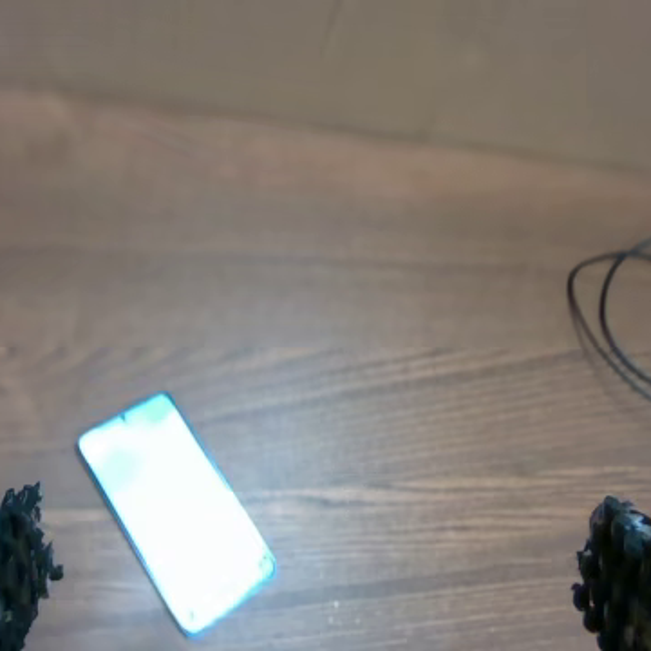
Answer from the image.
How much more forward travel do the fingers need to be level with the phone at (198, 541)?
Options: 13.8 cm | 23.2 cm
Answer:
23.2 cm
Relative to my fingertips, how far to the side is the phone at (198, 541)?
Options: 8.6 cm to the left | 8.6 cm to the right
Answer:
8.6 cm to the left
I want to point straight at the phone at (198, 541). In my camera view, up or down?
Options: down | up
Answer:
down
